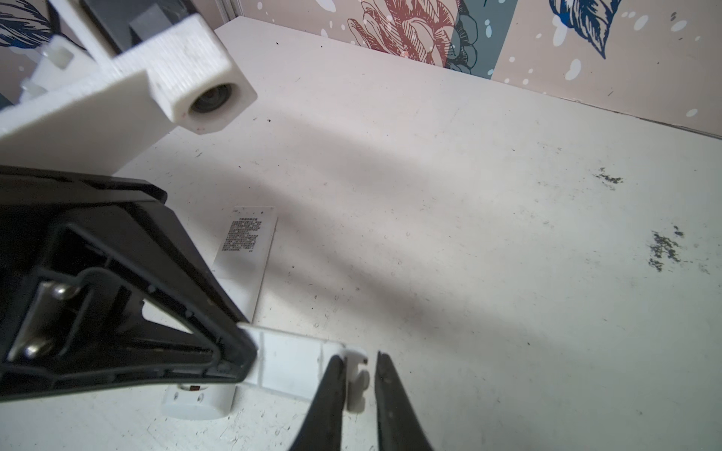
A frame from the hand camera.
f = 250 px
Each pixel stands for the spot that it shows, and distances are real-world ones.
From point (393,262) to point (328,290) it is 3 inches.
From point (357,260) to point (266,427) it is 6 inches.
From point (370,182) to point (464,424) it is 9 inches.
